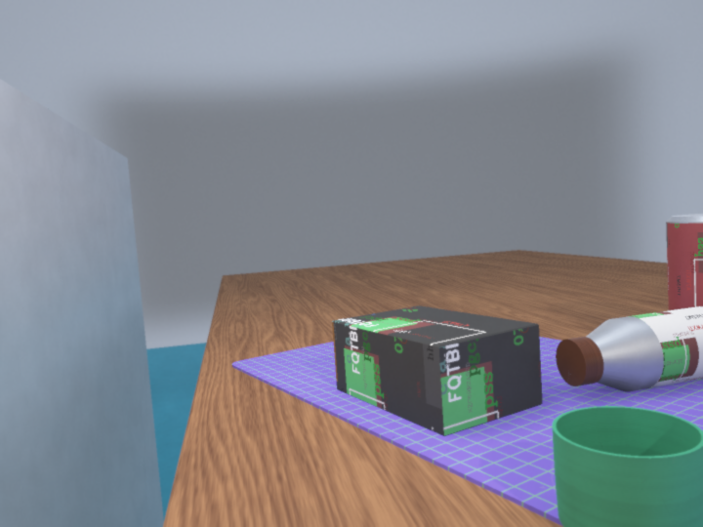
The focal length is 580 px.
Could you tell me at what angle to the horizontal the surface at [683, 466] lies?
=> 90 deg
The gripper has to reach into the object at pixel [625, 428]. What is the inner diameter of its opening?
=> 51 mm
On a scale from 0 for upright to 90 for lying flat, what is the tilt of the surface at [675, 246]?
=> 0 deg
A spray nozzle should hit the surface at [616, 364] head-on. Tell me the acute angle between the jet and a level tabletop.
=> 1 deg
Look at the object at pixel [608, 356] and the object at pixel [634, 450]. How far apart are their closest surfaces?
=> 108 mm
